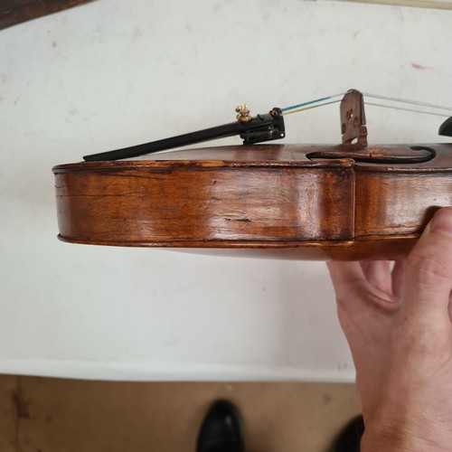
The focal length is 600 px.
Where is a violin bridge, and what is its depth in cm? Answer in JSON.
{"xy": [353, 118], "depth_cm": 37.8}
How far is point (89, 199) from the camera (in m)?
0.303
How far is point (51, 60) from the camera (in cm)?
45.0
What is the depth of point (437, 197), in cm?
31.2
